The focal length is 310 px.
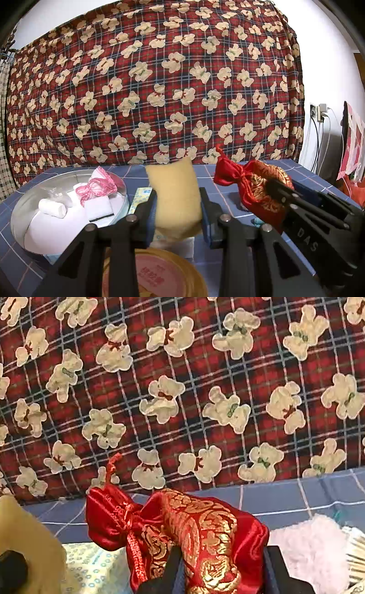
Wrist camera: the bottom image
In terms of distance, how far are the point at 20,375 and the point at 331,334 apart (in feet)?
1.660

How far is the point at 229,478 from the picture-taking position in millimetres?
492

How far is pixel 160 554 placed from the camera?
0.127m

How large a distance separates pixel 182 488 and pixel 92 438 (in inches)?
6.70

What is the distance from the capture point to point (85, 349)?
1.484ft

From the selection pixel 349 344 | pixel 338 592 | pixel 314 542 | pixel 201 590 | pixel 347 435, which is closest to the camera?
pixel 201 590

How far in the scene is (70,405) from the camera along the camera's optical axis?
1.593 feet

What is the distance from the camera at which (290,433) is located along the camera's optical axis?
0.454 m

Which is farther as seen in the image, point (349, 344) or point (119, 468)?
point (119, 468)

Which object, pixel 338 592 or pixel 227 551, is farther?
pixel 338 592

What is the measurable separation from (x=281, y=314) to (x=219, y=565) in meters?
0.413

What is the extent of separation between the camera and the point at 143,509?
0.144 meters

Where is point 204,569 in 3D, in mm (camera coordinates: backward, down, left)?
(-98, 42, -7)

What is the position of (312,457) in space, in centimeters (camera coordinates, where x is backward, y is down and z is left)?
(-45.6, 1.7, -20.3)

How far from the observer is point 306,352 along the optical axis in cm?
41.8

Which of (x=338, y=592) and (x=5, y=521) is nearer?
(x=5, y=521)

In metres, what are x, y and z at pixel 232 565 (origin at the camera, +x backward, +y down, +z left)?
(-0.099, 0.041, -0.016)

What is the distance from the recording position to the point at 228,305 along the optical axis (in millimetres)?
412

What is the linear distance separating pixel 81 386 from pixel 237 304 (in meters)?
0.269

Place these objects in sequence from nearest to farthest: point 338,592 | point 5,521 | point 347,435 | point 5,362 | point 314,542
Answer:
point 5,521 → point 338,592 → point 314,542 → point 347,435 → point 5,362

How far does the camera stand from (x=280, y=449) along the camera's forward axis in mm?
464

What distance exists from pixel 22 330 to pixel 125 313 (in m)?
0.194

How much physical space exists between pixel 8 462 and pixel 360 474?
62.8cm
